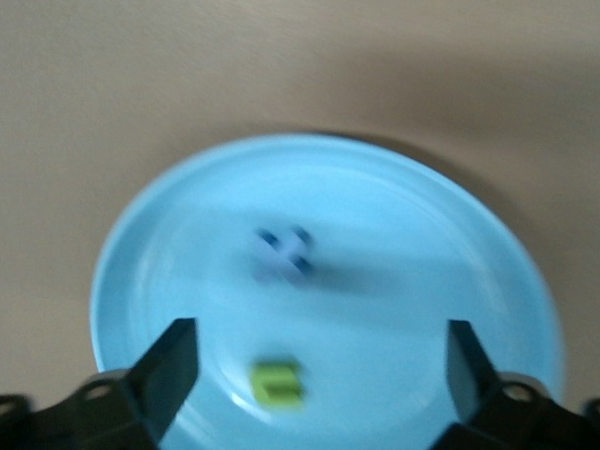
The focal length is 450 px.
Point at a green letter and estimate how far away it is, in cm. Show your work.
Position in the image: (277, 383)
Edge pixels: (250, 384), (301, 384)
Apparent span = 301 - 250 = 51 px
Actual span: about 2.4 cm
Depth = focal length * actual span / apparent span = 450 * 2.4 / 51 = 21.2 cm
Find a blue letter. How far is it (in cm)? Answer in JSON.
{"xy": [284, 253], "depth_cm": 19.8}
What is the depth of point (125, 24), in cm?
18.4
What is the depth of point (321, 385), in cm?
21.8
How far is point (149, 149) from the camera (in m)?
0.198
